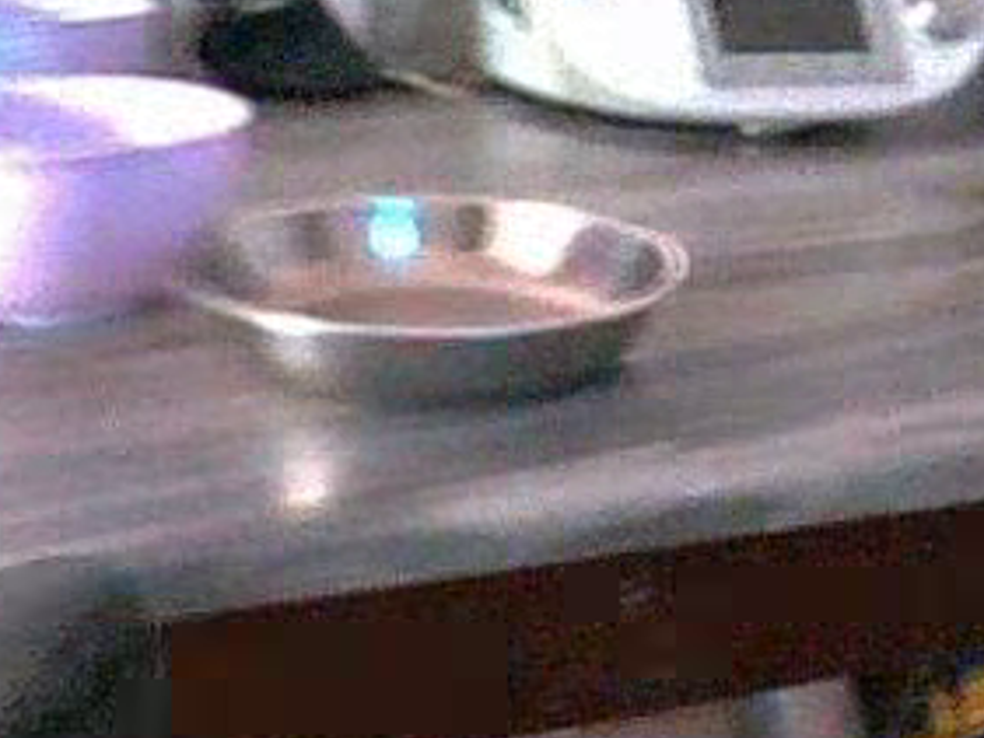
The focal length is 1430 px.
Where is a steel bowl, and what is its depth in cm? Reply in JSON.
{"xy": [386, 295], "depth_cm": 48.3}
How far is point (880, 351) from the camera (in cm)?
47.0
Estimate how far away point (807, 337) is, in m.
0.479
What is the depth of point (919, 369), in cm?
45.4
